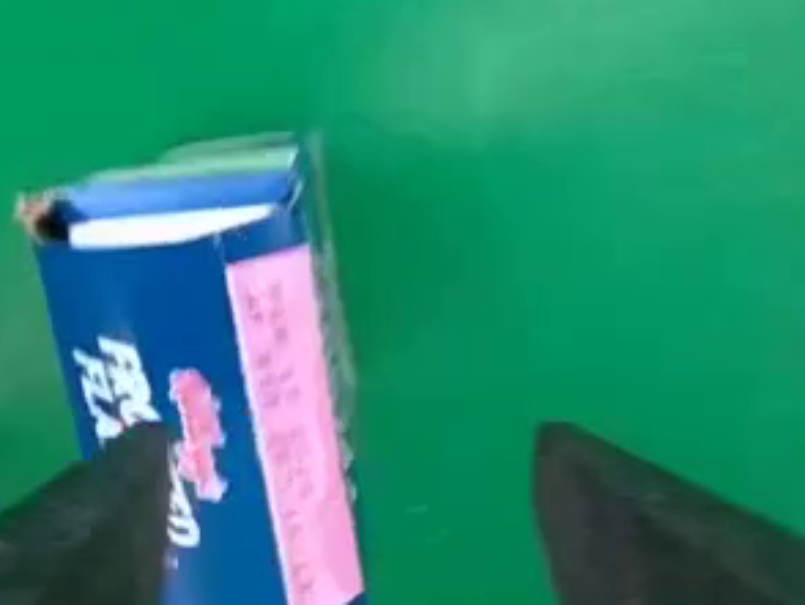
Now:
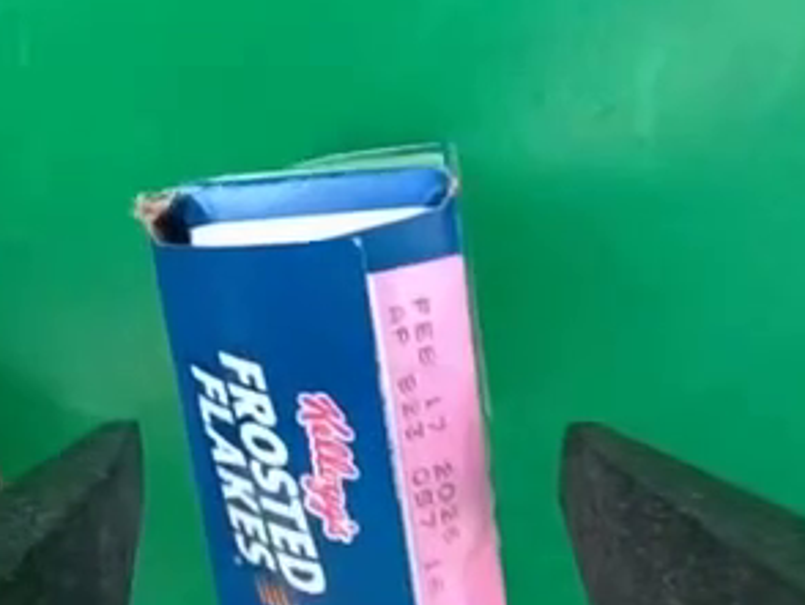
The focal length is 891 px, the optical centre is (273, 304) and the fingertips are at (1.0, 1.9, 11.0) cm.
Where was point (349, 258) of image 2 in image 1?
[210, 254]
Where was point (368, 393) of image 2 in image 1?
[231, 370]
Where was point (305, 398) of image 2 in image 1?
[176, 374]
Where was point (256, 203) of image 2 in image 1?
[127, 203]
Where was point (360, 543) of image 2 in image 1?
[227, 500]
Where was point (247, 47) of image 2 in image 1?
[113, 40]
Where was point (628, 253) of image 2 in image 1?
[479, 214]
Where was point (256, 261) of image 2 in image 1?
[129, 259]
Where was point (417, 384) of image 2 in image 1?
[272, 360]
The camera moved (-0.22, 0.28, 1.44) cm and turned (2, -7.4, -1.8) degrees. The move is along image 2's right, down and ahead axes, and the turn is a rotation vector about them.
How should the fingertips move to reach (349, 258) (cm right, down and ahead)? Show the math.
In image 1: (210, 254)
Lens distortion: small
Corrected for the turn = (210, 254) rotated by (-2, 7.4, 1.8) degrees = (326, 285)
Shift in y = 285 - 258 = 27 px
Pixels from centre = 285 - 304 = -19 px
Depth = (focal length * move down - pixels from centre * move ahead) / shift = (891 * 0.28 - (-19) * 1.44) / 27 = (249.48 - (-27.36)) / 27 = 276.84 / 27 = 10.3 cm
Right of the camera = (x - centre x) * depth / focal length = (349 - 273) * 10.3 / 891 = 0.9 cm
Down from the camera = (y - centre y) * depth / focal length = (258 - 304) * 10.3 / 891 = -0.5 cm
Offset = (right, down, depth) - fingertips = (0.9, -0.5, 10.3) - (1.0, 1.9, 11.0) = (-0.1, -2.4, -0.7) cm
If I closed now, would that point be between the fingertips? no
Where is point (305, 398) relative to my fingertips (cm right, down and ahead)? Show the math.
In image 1: (176, 374)
Lens distortion: small, but the parallax is too slight for a reliable depth
Depth: about 11.0 cm
Right of the camera = (x - centre x) * depth / focal length = (305 - 273) * 11.0 / 891 = 0.4 cm
Down from the camera = (y - centre y) * depth / focal length = (398 - 304) * 11.0 / 891 = 1.2 cm
Offset = (right, down, depth) - fingertips = (0.4, 1.2, 11.0) - (1.0, 1.9, 11.0) = (-0.6, -0.7, 0.0) cm
If I closed now, would that point be between the fingertips? yes
